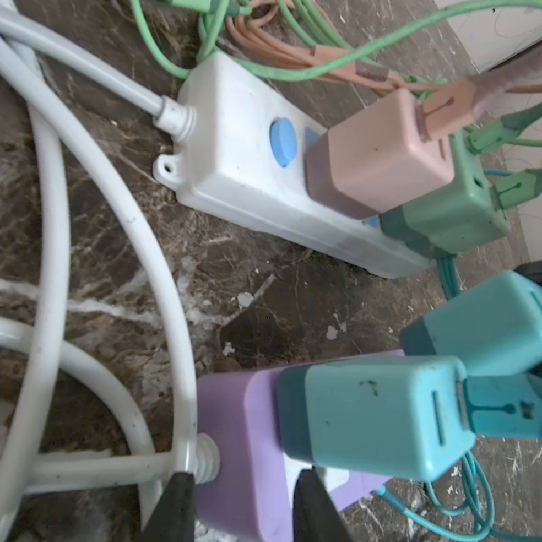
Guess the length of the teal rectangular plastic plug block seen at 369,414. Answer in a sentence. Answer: It's about 1.9 in long.
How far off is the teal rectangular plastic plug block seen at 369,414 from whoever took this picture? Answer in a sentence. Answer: It's roughly 3.7 in from the lens.
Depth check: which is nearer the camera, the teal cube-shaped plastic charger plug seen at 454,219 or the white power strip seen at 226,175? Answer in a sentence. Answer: The white power strip is closer to the camera.
